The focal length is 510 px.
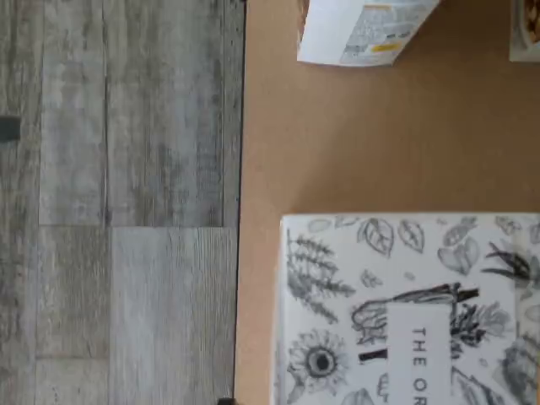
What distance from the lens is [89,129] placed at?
38.1 cm

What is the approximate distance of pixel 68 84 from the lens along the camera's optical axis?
38.2 centimetres

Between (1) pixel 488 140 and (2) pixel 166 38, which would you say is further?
(2) pixel 166 38

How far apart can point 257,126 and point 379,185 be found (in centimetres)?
8.2

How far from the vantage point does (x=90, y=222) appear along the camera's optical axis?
378 millimetres

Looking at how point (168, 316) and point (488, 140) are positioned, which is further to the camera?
point (168, 316)

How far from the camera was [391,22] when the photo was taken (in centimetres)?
23.7

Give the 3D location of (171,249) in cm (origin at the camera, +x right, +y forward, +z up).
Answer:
(-7.9, 37.9, -2.8)

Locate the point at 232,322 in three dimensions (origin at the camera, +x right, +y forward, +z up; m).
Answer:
(-0.033, 0.378, -0.082)

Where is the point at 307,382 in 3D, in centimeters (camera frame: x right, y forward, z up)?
(0.7, 12.1, -4.0)

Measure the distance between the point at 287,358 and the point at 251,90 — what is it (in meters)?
0.217

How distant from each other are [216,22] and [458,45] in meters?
0.178

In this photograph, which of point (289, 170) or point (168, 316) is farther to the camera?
point (168, 316)

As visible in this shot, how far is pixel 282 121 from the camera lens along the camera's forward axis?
0.309 metres

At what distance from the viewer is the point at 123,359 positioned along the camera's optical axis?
0.375 meters

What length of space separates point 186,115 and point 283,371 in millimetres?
291

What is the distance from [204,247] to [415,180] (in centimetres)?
16.2

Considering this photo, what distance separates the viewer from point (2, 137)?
380mm

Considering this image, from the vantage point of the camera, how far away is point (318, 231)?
12.4 cm

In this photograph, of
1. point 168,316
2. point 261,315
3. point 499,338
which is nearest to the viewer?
point 499,338

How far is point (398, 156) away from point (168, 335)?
209 mm

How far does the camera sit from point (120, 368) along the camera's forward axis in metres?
0.375

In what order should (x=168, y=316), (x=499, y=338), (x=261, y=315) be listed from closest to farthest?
(x=499, y=338) → (x=261, y=315) → (x=168, y=316)
